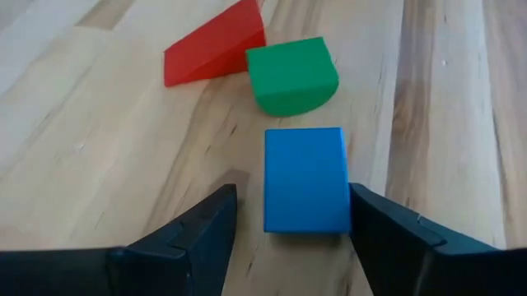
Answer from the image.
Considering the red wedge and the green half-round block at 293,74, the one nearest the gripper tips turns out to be the green half-round block.
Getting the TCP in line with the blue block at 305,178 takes 3 mm to the right and 11 mm up.
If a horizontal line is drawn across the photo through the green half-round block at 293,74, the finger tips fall below it.
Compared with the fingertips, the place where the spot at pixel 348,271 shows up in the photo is lower.
